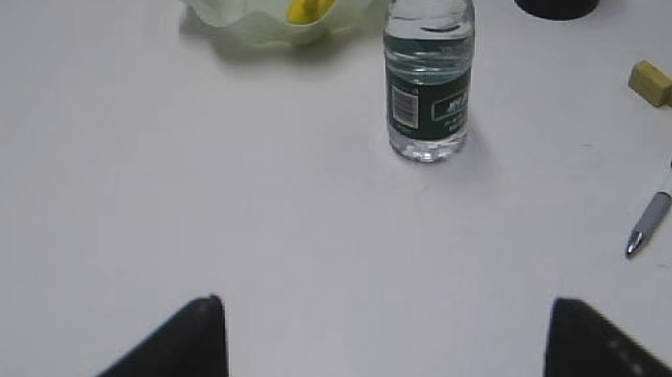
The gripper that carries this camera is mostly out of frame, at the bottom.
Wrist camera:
Operator: In the wrist-mounted camera's frame, is an up or a down shift needed to point at the bottle?
Robot: I'd say up.
Operator: In the approach direction, what's the distance between the fingertips and the bottle?
Robot: Looks like 29.3 cm.
Operator: How far to the left or right of where the gripper is pointing is the bottle?
Robot: Roughly 3.1 cm to the right.
